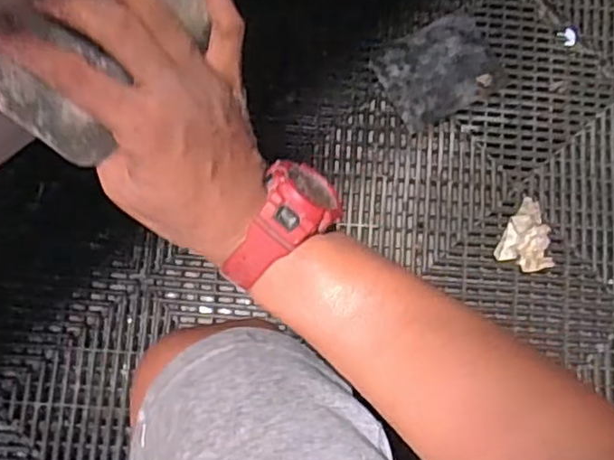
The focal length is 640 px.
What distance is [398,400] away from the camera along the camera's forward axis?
343mm

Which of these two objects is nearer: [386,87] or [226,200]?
[226,200]

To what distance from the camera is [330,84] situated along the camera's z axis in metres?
0.790

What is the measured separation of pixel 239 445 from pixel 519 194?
50.5cm

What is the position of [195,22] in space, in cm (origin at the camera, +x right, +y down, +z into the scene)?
(-6.5, -12.1, 38.1)

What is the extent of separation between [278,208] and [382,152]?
42.6cm

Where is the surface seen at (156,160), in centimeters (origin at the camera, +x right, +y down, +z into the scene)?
(-7.9, -3.6, 34.0)

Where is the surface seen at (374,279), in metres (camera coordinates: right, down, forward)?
(0.038, 0.028, 0.362)

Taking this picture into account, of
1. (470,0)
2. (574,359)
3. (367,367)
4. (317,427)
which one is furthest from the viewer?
(470,0)

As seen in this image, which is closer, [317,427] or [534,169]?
[317,427]

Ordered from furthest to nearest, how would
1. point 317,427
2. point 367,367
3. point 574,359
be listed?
1. point 574,359
2. point 317,427
3. point 367,367

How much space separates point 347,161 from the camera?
2.532ft

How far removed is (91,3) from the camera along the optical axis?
316mm

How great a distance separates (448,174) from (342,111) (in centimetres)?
14.9

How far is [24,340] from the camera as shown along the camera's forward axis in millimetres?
714

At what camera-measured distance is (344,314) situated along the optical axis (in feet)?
1.179

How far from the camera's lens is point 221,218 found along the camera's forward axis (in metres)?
0.367

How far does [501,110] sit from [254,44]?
12.09 inches

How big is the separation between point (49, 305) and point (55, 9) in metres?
0.476

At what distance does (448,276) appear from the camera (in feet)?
2.463

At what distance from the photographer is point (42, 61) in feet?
1.054

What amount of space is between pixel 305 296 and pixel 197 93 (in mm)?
127
